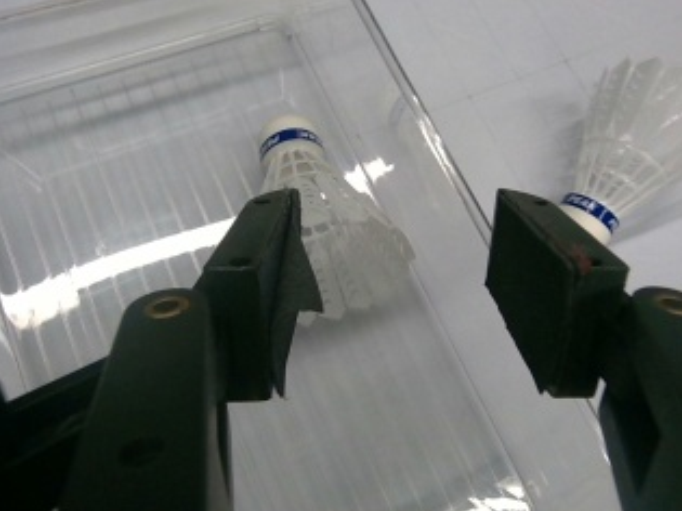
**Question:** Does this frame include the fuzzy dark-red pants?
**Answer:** No.

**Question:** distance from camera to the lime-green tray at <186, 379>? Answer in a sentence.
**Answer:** This photo doesn't show any lime-green tray.

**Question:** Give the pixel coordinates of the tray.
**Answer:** <76, 161>

